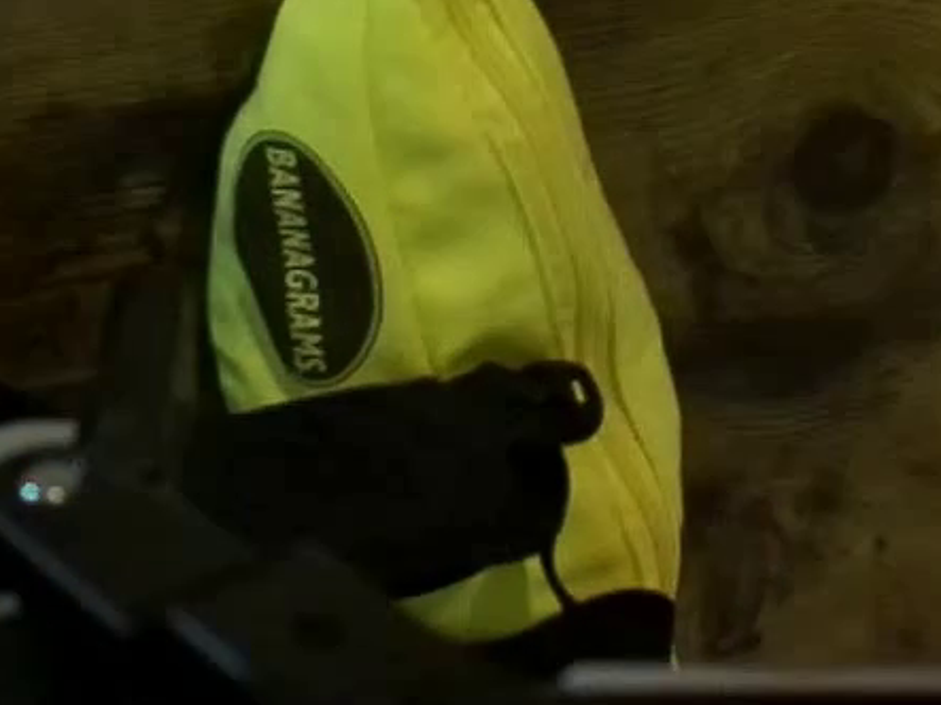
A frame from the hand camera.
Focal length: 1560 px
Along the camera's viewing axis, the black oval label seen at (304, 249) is 29.0 cm out.
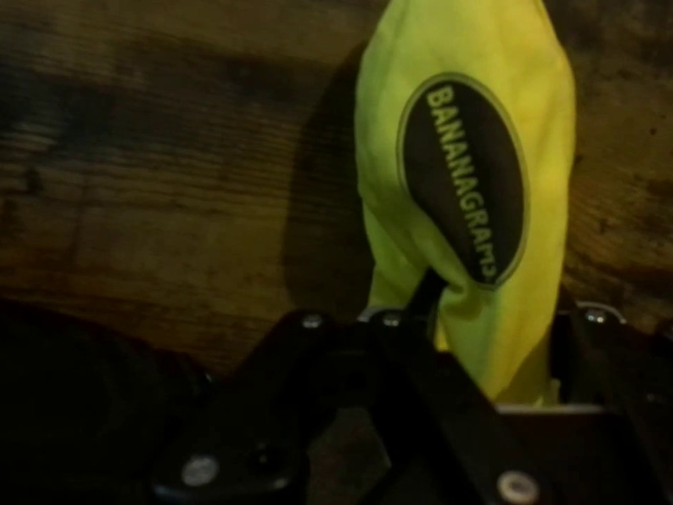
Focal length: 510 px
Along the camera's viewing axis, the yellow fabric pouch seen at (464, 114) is 12.4 cm out.
